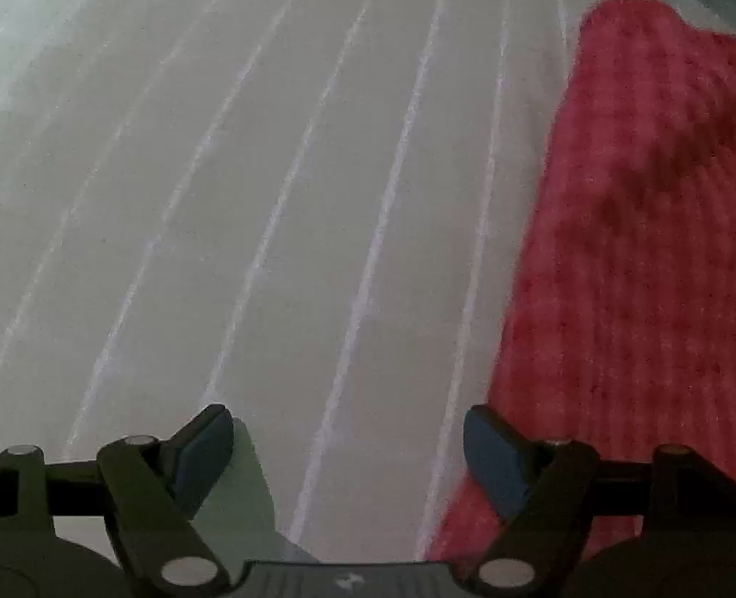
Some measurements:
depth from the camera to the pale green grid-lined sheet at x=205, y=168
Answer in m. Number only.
0.179
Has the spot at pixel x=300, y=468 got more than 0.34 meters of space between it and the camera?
no
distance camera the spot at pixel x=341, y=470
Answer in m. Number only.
0.144
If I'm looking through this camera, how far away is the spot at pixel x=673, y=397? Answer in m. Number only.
0.157
